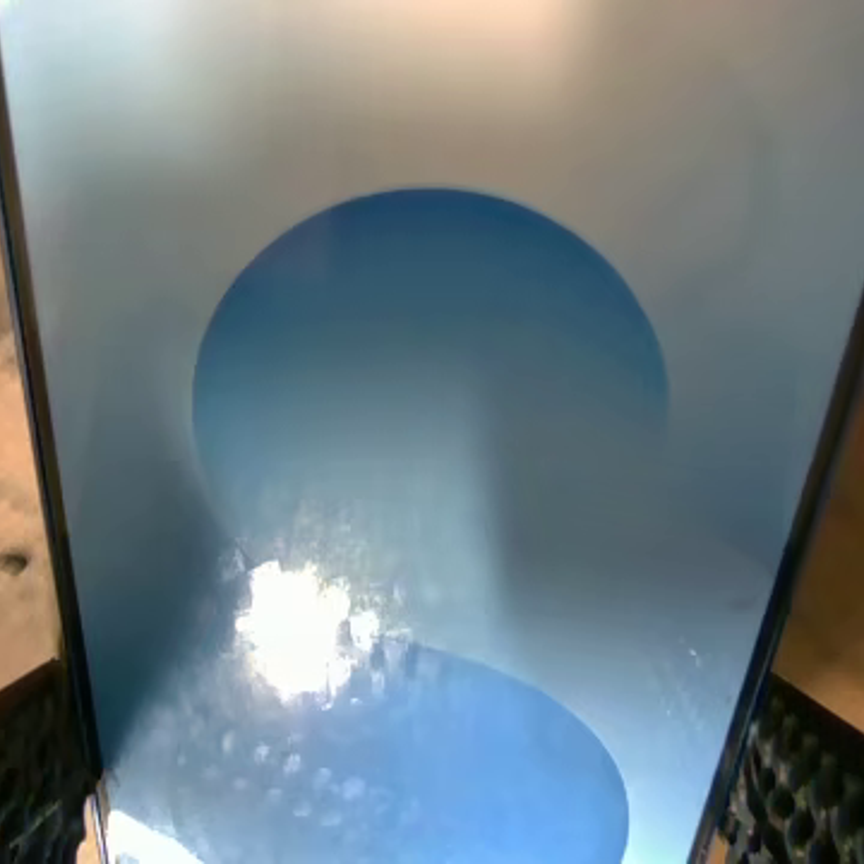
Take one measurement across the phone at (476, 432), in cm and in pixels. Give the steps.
True size ≈ 8.4 cm
Endpoints: (34, 432), (838, 432)
Size in the image = 838 − 34 = 804 px
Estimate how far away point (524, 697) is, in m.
0.091
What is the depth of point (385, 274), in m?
0.074
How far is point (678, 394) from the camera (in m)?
0.077
